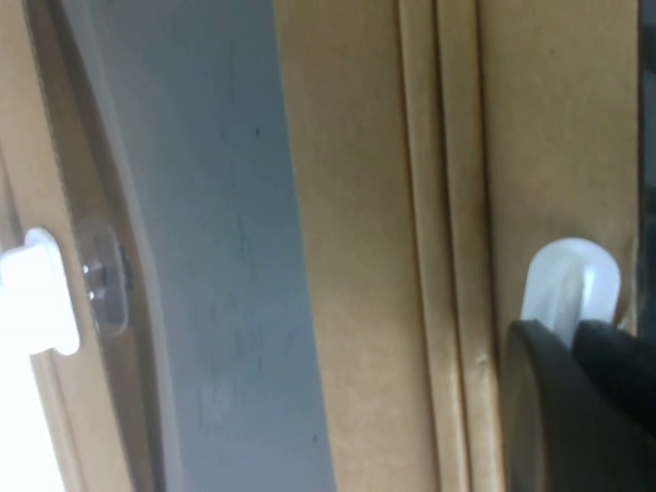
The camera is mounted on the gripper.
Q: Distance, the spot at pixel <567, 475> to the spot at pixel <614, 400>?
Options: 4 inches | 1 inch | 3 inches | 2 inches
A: 1 inch
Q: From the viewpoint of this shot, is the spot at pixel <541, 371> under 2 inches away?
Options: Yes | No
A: No
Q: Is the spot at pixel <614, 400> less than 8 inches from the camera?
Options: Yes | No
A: Yes
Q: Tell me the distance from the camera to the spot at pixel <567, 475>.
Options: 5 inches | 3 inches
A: 3 inches
